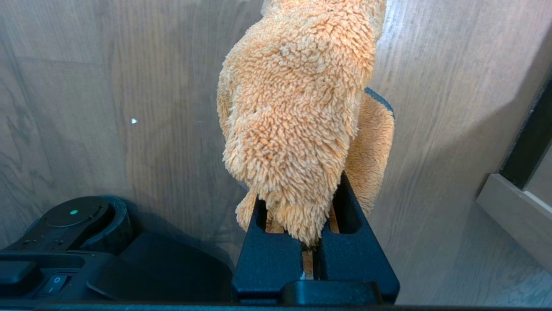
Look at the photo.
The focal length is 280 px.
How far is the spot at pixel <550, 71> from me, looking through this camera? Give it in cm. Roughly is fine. ~39 cm
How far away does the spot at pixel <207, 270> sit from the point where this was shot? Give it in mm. ~458 mm
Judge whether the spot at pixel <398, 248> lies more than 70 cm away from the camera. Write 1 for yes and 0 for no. 0
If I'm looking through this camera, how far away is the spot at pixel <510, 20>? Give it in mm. ~366 mm
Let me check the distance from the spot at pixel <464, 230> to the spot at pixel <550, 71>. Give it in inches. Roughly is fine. ~12 in
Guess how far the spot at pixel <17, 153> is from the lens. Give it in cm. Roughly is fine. ~47 cm
